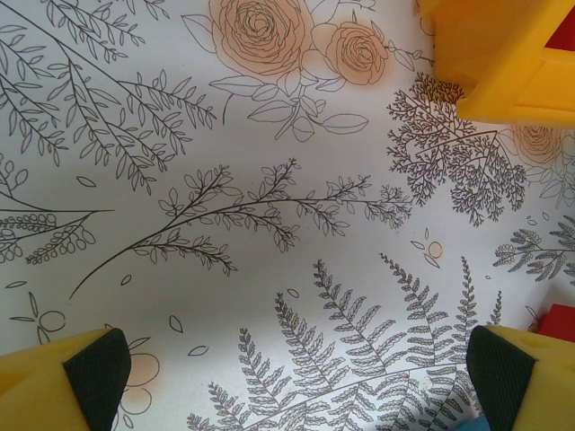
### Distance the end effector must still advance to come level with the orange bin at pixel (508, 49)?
5.2 cm.

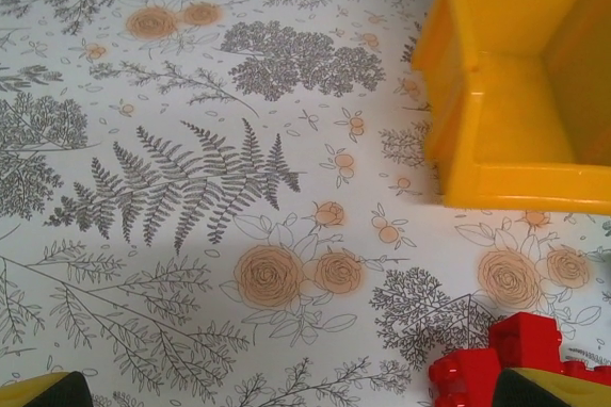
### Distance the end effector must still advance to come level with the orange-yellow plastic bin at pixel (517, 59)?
29.7 cm.

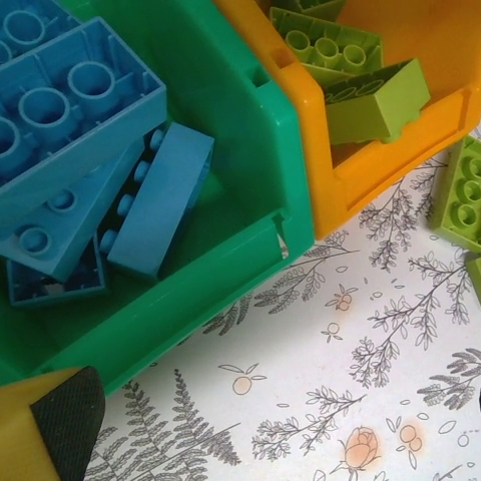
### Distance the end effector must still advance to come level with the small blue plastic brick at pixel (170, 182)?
8.1 cm.

